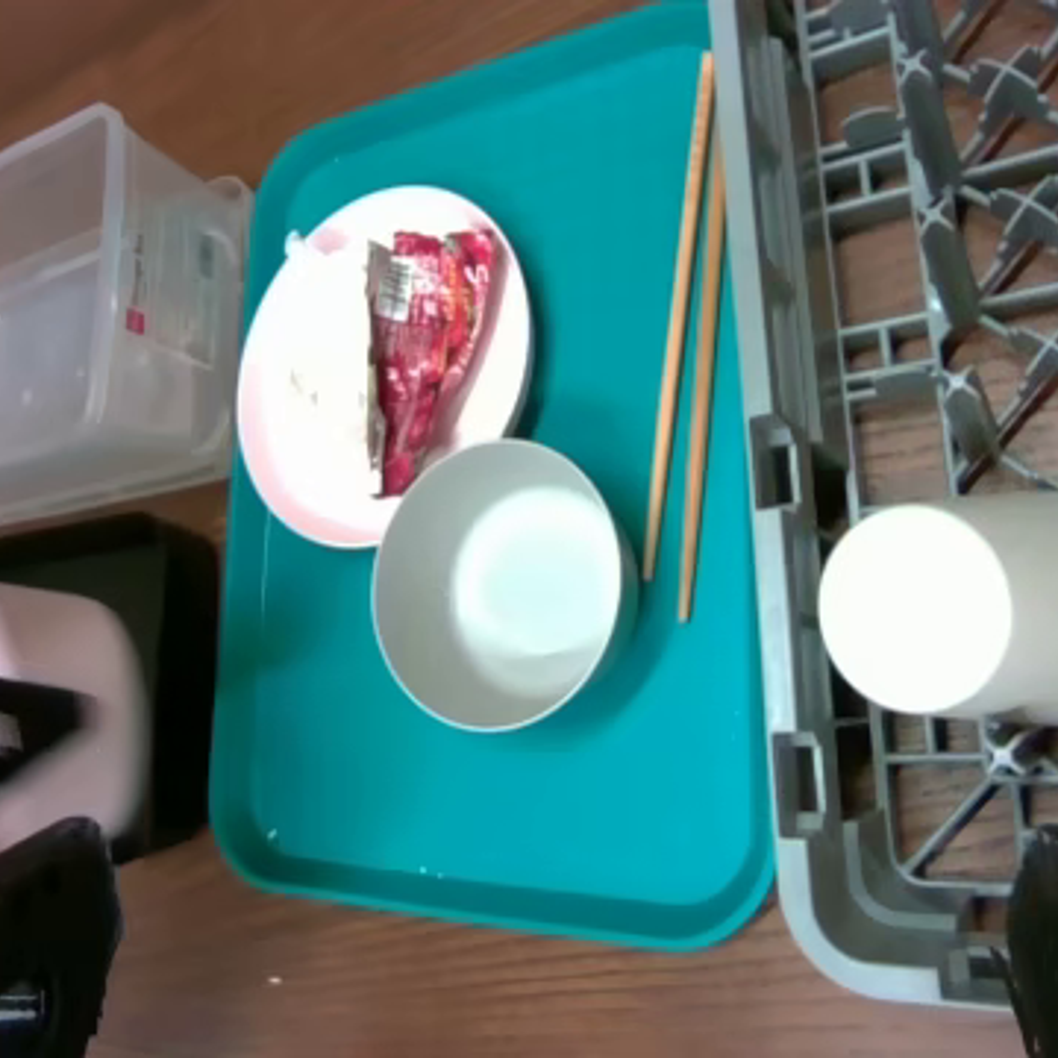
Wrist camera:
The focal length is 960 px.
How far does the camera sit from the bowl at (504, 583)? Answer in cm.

about 43.7 centimetres

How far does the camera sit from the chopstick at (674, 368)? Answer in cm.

about 41.2 centimetres

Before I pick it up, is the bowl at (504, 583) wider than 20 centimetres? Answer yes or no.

no

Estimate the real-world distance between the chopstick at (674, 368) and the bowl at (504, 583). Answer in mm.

about 123 millimetres

